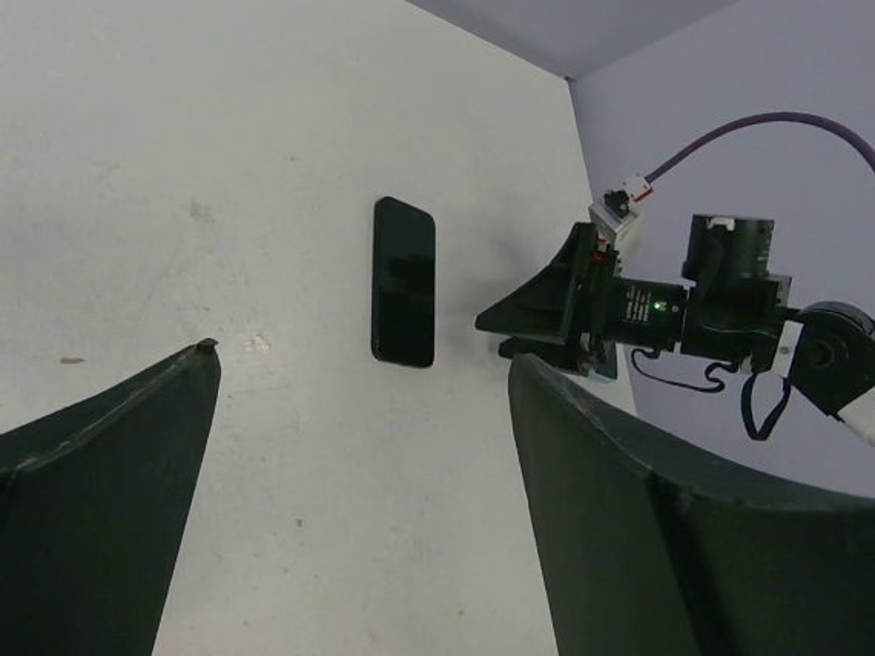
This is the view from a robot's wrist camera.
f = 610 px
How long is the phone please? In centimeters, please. 14.6
